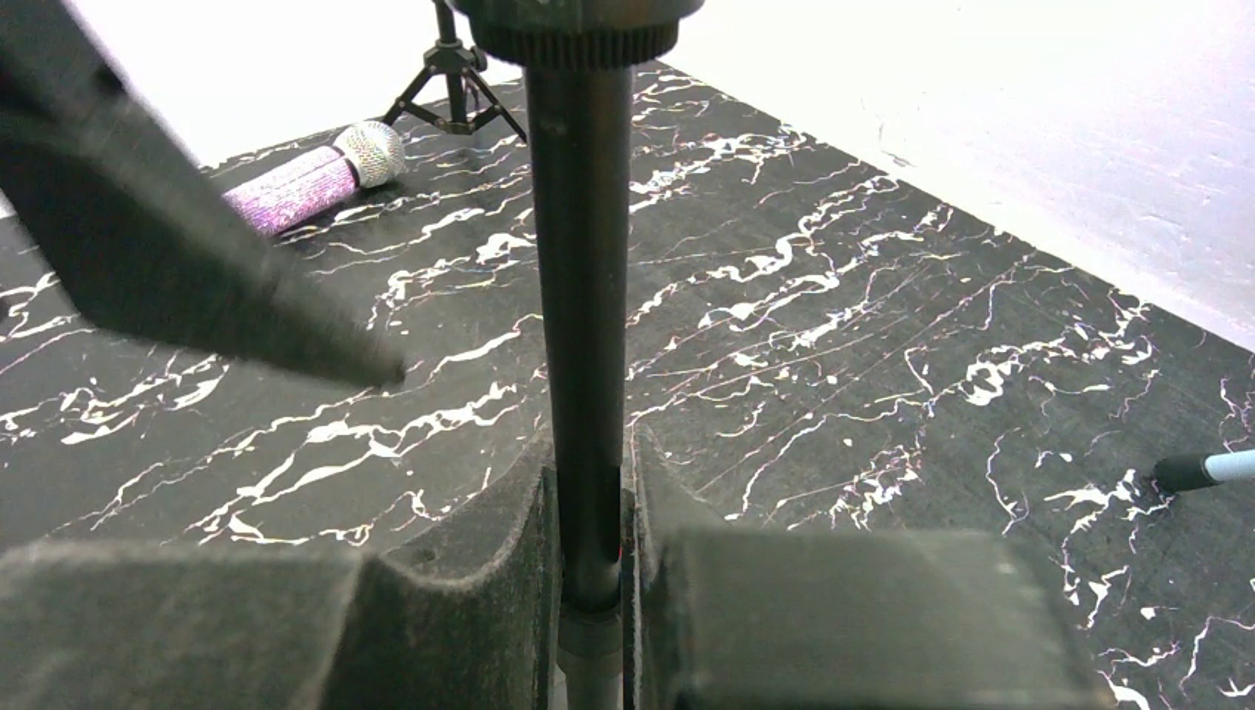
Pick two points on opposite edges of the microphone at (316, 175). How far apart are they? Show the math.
Physical span: about 4.3 cm
Edges: (305, 154), (331, 205)
Span in the image = sqrt((331 - 305)^2 + (205 - 154)^2) = 57 px
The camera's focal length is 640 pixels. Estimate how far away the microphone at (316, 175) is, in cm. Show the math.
Distance from the camera = focal length * physical span / span in the image = 640 * 4.3 / 57 = 48.3 cm
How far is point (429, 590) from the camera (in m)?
0.04
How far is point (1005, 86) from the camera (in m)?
0.51
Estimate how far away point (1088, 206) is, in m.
0.49
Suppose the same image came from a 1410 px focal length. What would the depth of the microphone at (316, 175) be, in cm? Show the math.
Distance from the camera = focal length * physical span / span in the image = 1410 * 4.3 / 57 = 106.4 cm
